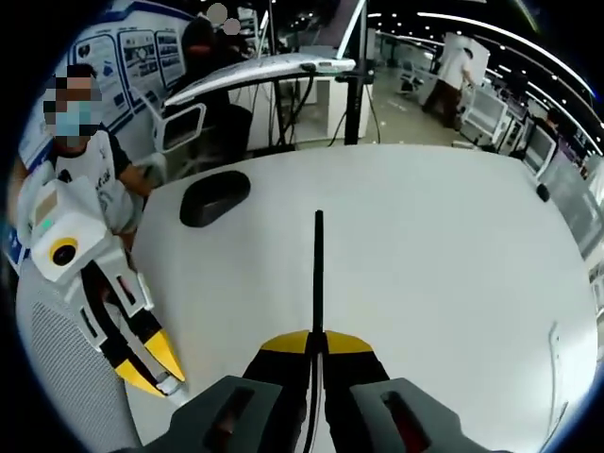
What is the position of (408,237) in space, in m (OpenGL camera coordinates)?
(0.110, -0.003, -0.206)

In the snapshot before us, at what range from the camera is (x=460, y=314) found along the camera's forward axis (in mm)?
149

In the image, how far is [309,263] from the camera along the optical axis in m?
0.188

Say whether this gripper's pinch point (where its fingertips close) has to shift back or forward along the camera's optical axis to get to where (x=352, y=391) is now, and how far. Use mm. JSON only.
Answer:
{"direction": "back", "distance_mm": 78}

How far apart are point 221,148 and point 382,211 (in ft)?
4.251

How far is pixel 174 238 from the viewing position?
0.205 m

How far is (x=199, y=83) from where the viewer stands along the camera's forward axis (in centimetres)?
18.7

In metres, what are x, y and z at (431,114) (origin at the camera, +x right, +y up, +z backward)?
(1.999, 1.974, -2.405)

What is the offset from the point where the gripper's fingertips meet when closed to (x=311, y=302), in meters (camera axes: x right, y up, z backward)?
(-0.003, 0.003, -0.040)

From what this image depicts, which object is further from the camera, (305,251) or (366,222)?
(366,222)

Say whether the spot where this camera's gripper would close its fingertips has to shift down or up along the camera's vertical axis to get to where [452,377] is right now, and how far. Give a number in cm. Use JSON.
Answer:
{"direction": "down", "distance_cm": 7.1}

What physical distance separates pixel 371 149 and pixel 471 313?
289mm

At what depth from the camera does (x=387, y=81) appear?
3.484m

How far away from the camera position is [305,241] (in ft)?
0.665

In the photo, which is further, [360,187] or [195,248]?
[360,187]

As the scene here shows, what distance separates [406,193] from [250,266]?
216 mm

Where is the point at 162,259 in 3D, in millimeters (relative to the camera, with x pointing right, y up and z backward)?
(-174, -29, -188)

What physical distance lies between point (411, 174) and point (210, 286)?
0.310 m

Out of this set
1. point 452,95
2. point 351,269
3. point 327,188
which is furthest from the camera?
point 452,95

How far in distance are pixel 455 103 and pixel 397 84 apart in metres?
1.598

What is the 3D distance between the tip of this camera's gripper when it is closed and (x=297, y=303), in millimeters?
43

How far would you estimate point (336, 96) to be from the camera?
133.2cm

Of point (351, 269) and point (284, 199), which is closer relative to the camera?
point (351, 269)

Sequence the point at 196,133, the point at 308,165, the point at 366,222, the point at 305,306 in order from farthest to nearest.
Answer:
1. the point at 196,133
2. the point at 308,165
3. the point at 366,222
4. the point at 305,306

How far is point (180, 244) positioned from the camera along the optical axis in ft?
0.655

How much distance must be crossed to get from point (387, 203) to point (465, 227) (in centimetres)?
12.3

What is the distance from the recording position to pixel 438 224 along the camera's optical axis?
0.713 ft
